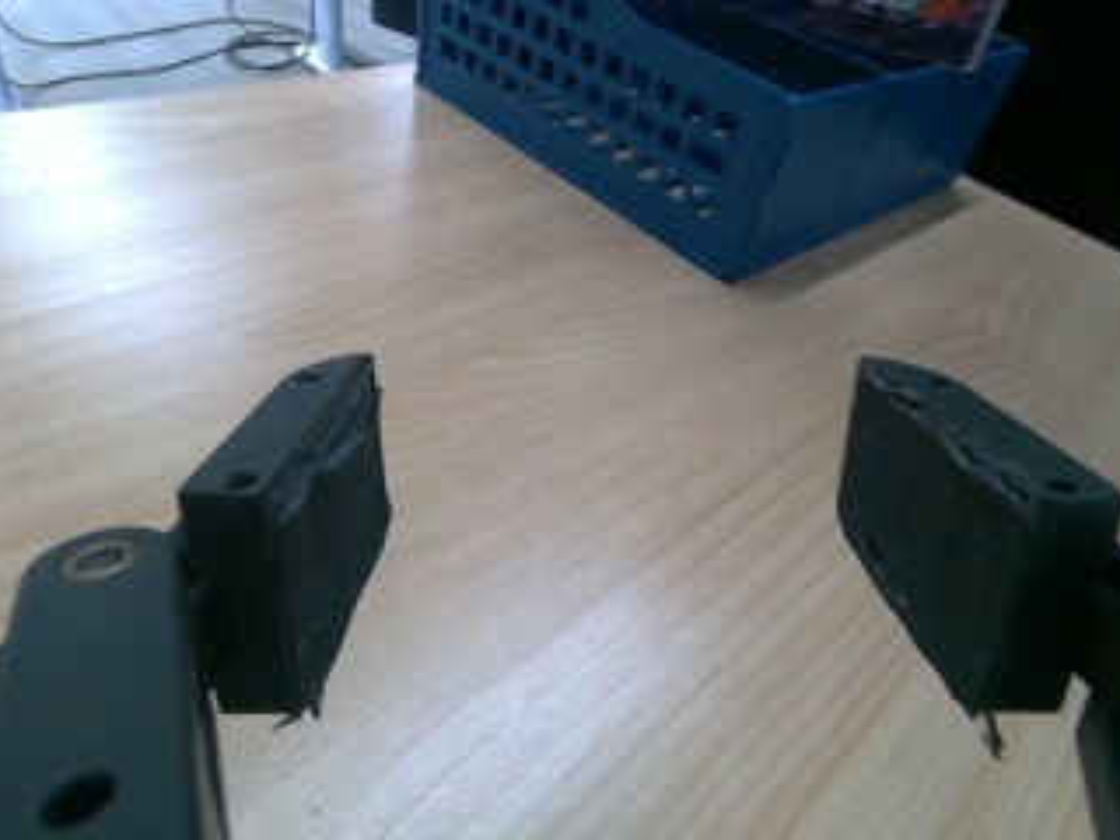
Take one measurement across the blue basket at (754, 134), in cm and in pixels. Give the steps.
Real span ≈ 30.6 cm
Edges: (474, 116), (962, 168)
Span in pixels = √((962 − 474)² + (168 − 116)²) = 491 px
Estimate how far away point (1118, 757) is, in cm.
6.6
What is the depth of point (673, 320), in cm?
33.2
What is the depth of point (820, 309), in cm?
36.0
